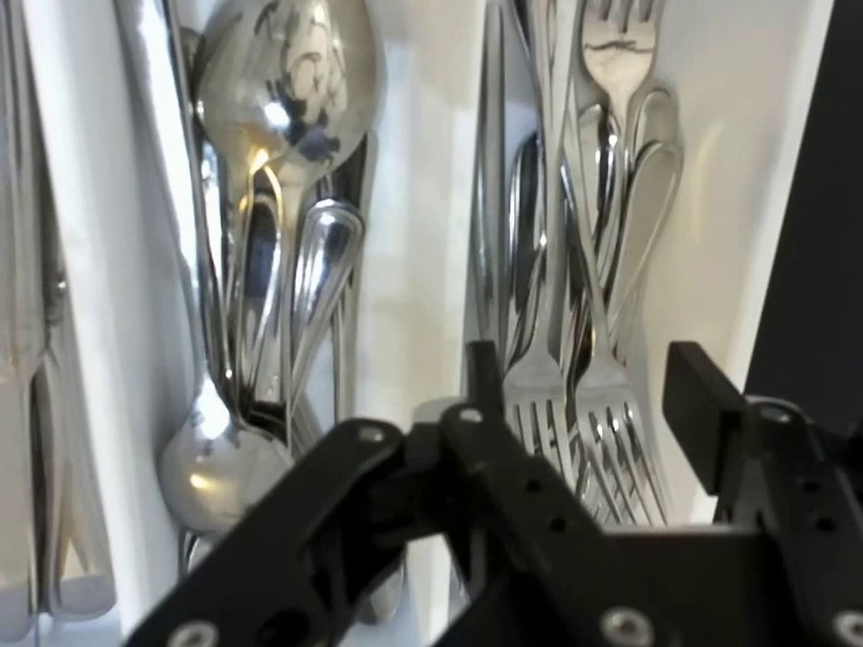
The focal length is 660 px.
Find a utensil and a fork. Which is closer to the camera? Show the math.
Utensil: pixel (287, 77), depth: about 18.5 cm
Fork: pixel (627, 57), depth: about 21.6 cm
Depths: 18.5 < 21.6
Closer: utensil
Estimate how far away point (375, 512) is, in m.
0.115
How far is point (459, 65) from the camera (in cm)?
17.1
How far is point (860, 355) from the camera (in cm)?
28.3
